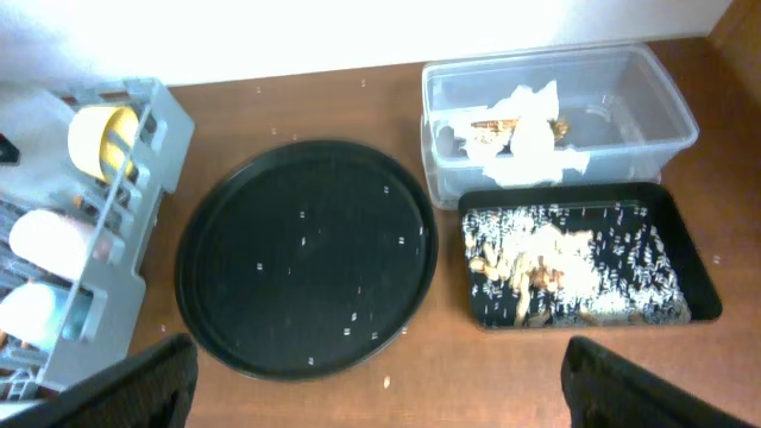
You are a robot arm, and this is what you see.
**What is the Euclidean distance from the gripper fingertips to the black rectangular tray at (492, 308) (cm)?**
41.1 centimeters.

